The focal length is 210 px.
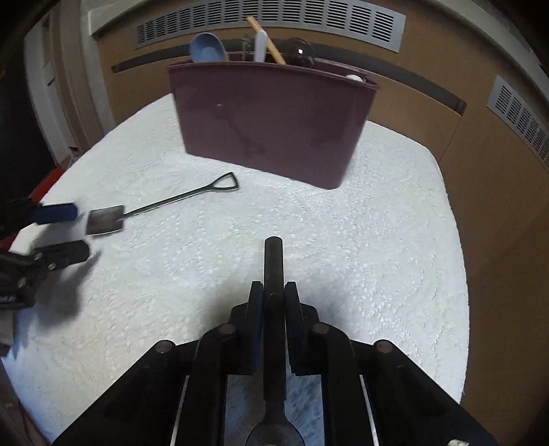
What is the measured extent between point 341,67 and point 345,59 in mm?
175

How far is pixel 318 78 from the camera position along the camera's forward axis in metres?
0.113

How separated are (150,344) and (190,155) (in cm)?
19.3

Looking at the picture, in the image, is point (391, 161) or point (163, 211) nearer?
point (163, 211)

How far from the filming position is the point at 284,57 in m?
0.159

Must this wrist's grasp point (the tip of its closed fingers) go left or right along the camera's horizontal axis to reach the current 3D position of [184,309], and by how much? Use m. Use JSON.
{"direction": "left", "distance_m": 0.058}

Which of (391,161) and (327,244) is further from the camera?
(391,161)

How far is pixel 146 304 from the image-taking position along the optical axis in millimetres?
118

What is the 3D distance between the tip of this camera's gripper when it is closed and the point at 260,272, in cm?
1.7

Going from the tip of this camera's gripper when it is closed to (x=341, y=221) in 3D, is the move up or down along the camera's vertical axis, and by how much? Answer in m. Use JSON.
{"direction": "up", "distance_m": 0.046}

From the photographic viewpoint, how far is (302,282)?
0.447ft

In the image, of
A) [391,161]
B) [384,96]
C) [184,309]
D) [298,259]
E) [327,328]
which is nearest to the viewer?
[327,328]

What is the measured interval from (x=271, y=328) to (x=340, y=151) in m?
0.140

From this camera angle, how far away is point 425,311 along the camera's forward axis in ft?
0.403

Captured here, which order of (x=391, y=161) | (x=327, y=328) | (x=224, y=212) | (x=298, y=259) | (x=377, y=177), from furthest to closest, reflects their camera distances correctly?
(x=391, y=161), (x=377, y=177), (x=224, y=212), (x=298, y=259), (x=327, y=328)

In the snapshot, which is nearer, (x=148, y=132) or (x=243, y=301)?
(x=243, y=301)

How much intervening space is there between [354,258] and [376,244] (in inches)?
1.06

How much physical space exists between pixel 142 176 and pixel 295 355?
220mm

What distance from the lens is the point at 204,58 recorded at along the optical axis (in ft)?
0.511

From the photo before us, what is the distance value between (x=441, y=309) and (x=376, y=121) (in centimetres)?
33.3

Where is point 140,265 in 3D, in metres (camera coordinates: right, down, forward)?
(-0.099, 0.024, 0.134)

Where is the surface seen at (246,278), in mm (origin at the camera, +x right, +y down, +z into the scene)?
(-18, 30, 135)

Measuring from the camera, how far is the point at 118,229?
0.149m

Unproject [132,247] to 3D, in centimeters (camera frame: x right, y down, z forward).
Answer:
(-11.3, 1.2, 14.2)

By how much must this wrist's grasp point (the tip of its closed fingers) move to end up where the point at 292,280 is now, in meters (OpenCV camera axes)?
(0.012, -0.005, 0.008)

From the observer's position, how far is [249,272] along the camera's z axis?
0.138 m

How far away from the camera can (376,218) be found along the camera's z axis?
174mm
